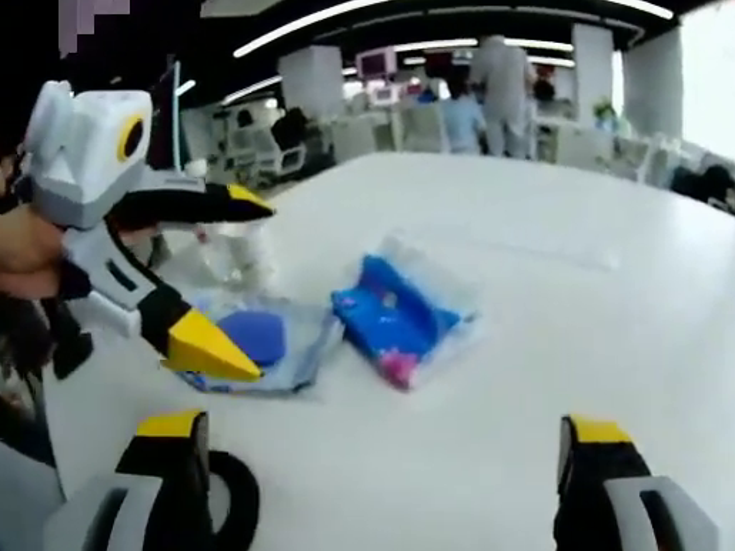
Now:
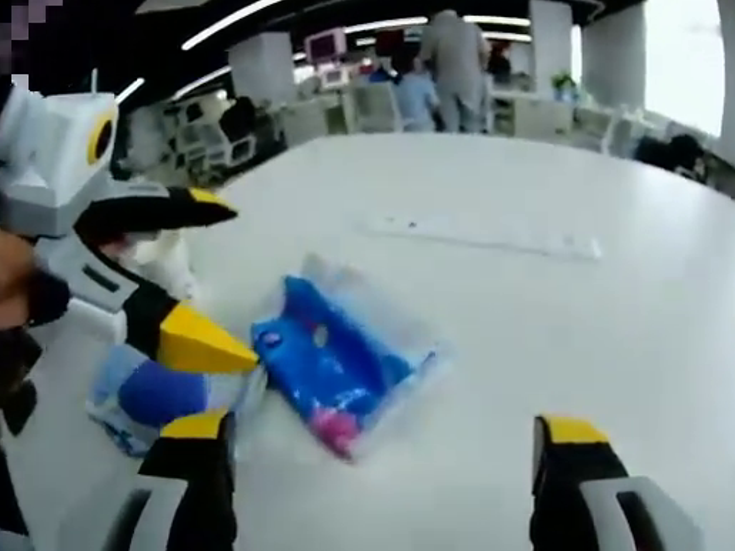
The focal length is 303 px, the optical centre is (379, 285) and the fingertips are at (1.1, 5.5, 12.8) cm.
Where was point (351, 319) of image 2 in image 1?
[416, 285]
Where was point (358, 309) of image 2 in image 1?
[423, 277]
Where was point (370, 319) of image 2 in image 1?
[432, 283]
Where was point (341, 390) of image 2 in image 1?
[402, 339]
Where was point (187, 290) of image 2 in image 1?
[270, 265]
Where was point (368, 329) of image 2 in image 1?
[430, 292]
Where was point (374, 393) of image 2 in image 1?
[429, 341]
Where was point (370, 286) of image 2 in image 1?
[432, 261]
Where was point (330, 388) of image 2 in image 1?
[393, 338]
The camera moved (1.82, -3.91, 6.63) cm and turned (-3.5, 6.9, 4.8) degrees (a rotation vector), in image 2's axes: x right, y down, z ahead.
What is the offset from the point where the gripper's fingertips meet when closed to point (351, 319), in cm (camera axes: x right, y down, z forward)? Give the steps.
In image 1: (416, 285)
Lens distortion: small
With the camera's turn undone = (416, 285) rotated by (3.5, -6.9, -4.8) degrees = (378, 265)
Parallax in y = 265 − 319 = -54 px
Pixels from centre = 265 − 285 = -20 px
Depth = (focal length × move down − pixels from centre × move ahead) ÷ parallax = (303 × (-3.91) − (-20) × 6.63) ÷ (-54) = (-1184.73 − (-132.6)) ÷ (-54) = -1052.13 ÷ (-54) = 19.5 cm
Right of the camera = (x − centre x) × depth ÷ focal length = (351 − 379) × 19.5 ÷ 303 = -1.8 cm
Down from the camera = (y − centre y) × depth ÷ focal length = (319 − 285) × 19.5 ÷ 303 = 2.2 cm
From the fingertips = (right, down, depth) − fingertips = (-1.8, 2.2, 19.5) − (1.1, 5.5, 12.8) = (-2.9, -3.3, 6.7) cm
Between the fingers? no
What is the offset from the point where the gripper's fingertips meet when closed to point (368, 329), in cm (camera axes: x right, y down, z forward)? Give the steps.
In image 1: (430, 292)
Lens distortion: small
With the camera's turn undone = (430, 292) rotated by (3.5, -6.9, -4.8) degrees = (393, 271)
Parallax in y = 271 − 329 = -58 px
Pixels from centre = 271 − 285 = -14 px
Depth = (focal length × move down − pixels from centre × move ahead) ÷ parallax = (303 × (-3.91) − (-14) × 6.63) ÷ (-58) = (-1184.73 − (-92.82)) ÷ (-58) = -1091.91 ÷ (-58) = 18.8 cm
Right of the camera = (x − centre x) × depth ÷ focal length = (368 − 379) × 18.8 ÷ 303 = -0.7 cm
Down from the camera = (y − centre y) × depth ÷ focal length = (329 − 285) × 18.8 ÷ 303 = 2.7 cm
From the fingertips = (right, down, depth) − fingertips = (-0.7, 2.7, 18.8) − (1.1, 5.5, 12.8) = (-1.8, -2.8, 6.0) cm
Between the fingers? no
